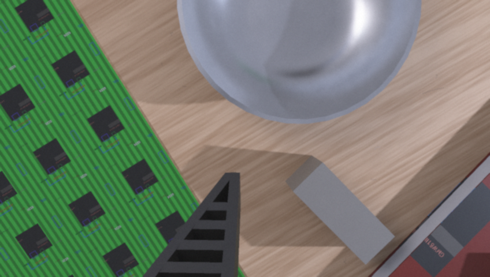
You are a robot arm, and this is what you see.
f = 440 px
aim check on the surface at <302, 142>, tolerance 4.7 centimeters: no
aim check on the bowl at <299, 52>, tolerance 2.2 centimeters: no
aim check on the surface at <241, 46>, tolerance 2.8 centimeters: no
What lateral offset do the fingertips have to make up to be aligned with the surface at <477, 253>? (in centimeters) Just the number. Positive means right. 12.2
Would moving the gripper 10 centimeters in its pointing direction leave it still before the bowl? yes
